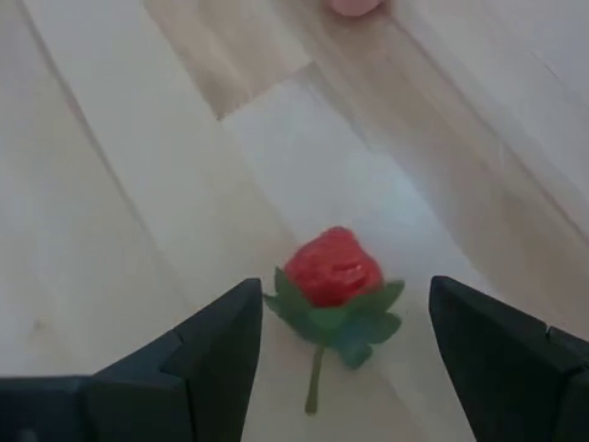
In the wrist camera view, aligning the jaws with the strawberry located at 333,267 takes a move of four millimetres left and four millimetres up.
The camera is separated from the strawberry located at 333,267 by one hundred fourteen millimetres.
